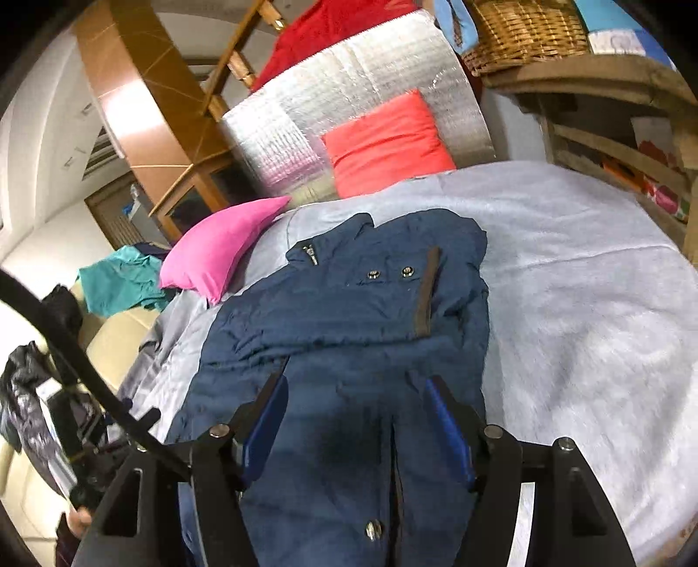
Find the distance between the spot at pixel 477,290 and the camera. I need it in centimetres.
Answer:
The spot at pixel 477,290 sits about 23.9 cm away.
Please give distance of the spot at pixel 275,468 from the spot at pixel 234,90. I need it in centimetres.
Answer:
Roughly 139.3 cm in a straight line.
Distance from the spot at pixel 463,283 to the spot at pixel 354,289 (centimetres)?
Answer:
Around 12.0 cm.
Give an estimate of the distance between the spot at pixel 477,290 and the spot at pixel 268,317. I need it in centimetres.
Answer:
It comes to 25.4 cm.
